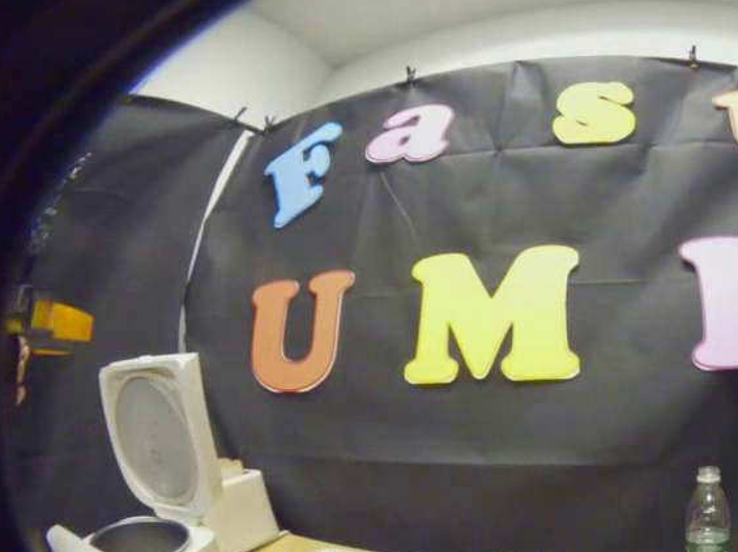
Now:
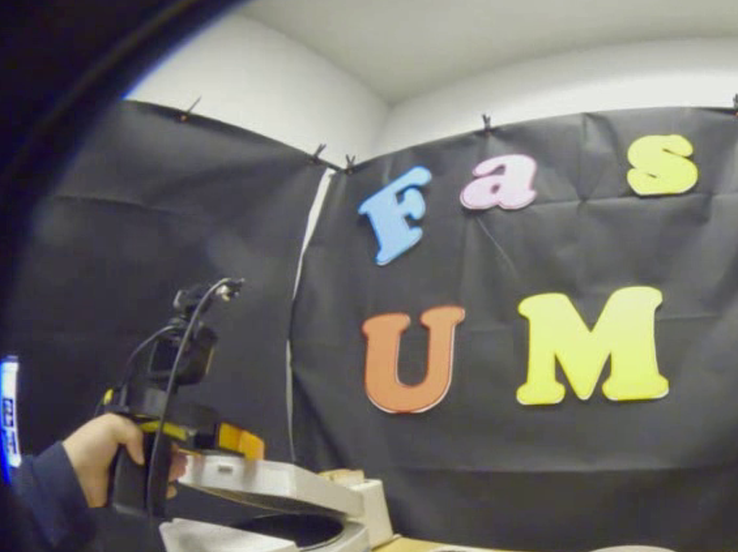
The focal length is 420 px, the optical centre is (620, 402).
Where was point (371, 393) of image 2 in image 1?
[257, 370]
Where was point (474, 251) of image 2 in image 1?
[372, 208]
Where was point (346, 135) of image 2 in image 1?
[274, 97]
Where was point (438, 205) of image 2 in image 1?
[343, 161]
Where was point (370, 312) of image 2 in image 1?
[261, 280]
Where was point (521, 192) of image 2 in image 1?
[432, 143]
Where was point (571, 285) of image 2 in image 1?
[474, 243]
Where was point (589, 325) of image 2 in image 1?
[490, 290]
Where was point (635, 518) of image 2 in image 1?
[537, 524]
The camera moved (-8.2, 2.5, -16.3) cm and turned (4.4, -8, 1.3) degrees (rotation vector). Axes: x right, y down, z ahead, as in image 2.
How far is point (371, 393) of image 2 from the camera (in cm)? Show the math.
Same point in image 1: (257, 370)
Lens distortion: too large to triangulate
Depth ≈ 101.8 cm
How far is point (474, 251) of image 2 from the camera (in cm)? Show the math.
Same point in image 1: (372, 208)
Lens distortion: too large to triangulate
Depth ≈ 104.6 cm
